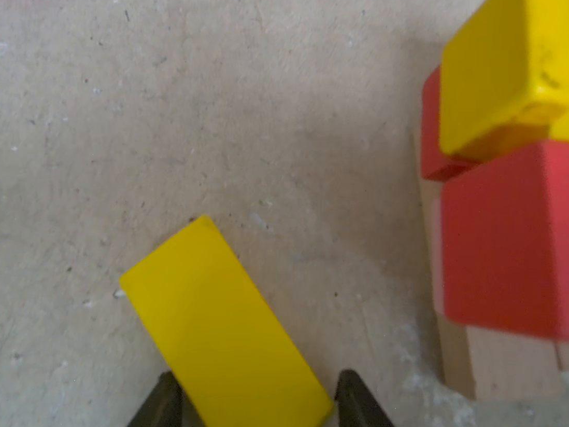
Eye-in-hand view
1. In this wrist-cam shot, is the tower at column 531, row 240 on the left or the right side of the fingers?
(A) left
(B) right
(B)
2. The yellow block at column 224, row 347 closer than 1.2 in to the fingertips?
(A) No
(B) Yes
(B)
